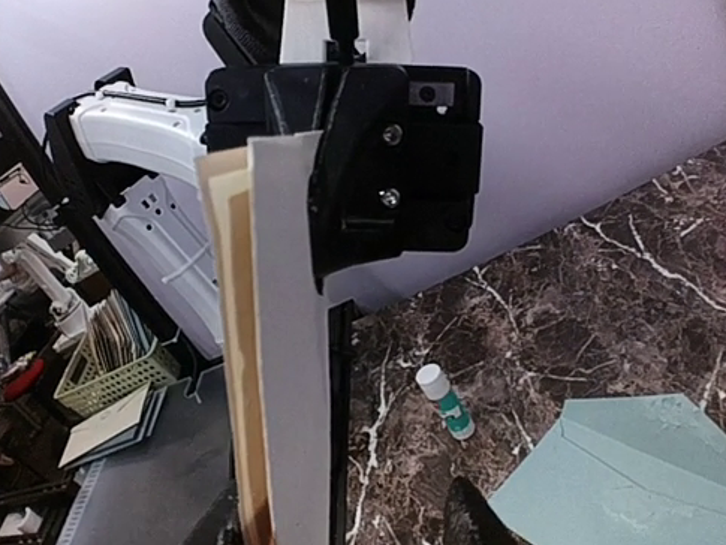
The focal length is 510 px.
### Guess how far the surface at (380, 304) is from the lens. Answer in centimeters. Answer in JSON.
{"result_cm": 77.4}

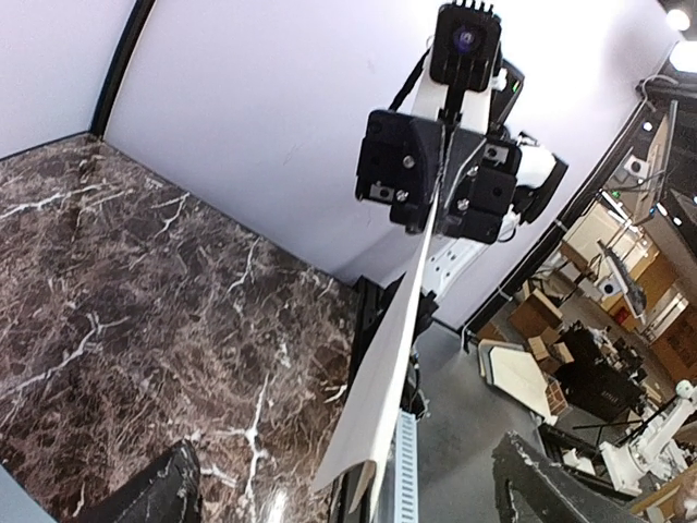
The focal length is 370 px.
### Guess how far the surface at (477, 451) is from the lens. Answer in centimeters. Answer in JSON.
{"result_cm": 55.7}

